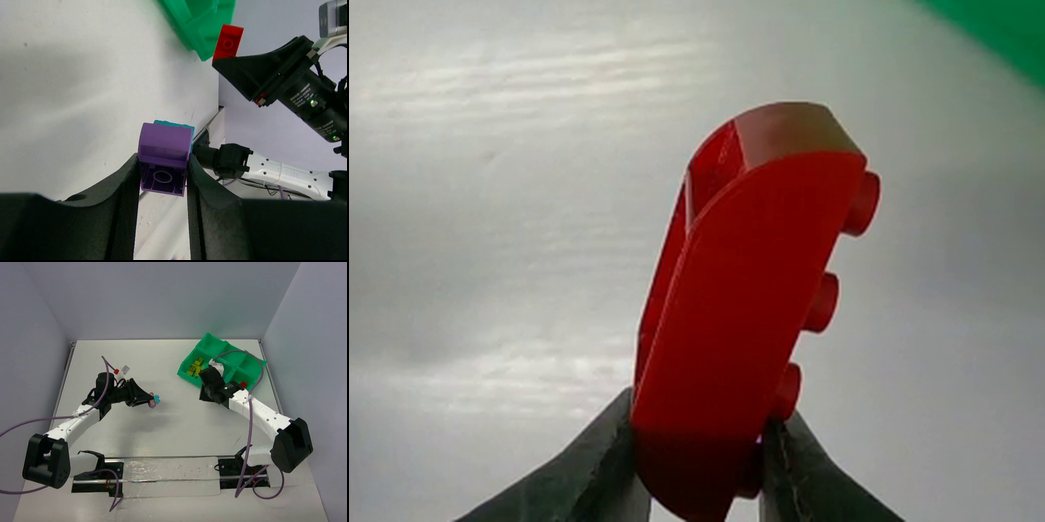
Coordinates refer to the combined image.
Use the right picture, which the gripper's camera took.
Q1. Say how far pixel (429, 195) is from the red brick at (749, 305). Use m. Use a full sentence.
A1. The straight-line distance between pixel (429, 195) and the red brick at (749, 305) is 0.20 metres.

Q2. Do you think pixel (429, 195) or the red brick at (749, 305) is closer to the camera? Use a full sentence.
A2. For pixel (429, 195) versus the red brick at (749, 305), closer to the camera is the red brick at (749, 305).

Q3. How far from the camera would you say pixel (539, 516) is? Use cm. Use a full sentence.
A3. The estimated depth of pixel (539, 516) from the camera is 9 centimetres.

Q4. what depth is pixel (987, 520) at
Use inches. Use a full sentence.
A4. The depth of pixel (987, 520) is 10 inches.

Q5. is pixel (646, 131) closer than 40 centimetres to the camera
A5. Yes

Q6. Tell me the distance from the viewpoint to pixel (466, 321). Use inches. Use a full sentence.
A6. In this image, the depth of pixel (466, 321) is roughly 11 inches.

